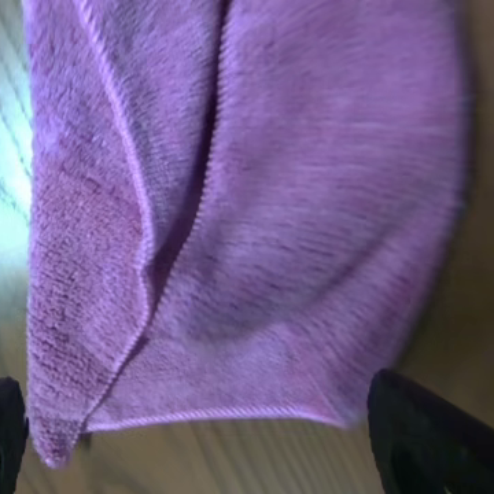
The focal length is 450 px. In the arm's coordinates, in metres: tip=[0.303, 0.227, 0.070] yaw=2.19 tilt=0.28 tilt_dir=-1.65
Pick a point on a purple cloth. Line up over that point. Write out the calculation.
Purple cloth: at (228, 286)
Spot straight below the gripper: (230, 289)
Error right in the image: about -0.002 m
Error up in the image: about 0.001 m
Image right, in the arm's axes = (cos(yaw), sin(yaw)) = (cos(2.19), sin(2.19)) = (-0.580, 0.814)
Image up, in the arm's axes = (-sin(yaw), cos(yaw)) = (-0.814, -0.580)
Move = error right * image right + error up * image up = -0.002 * (-0.580, 0.814) + 0.001 * (-0.814, -0.580) = (0.000, -0.002) m
Goal = tip + move = (0.303, 0.227) + (0.000, -0.002) = (0.303, 0.225) m
Length of the move = sqrt(0.000^2 + (-0.002)^2) = 0.002 m
Lined up to begin with (within 0.02 m)? 0.002 < 0.02, so yes
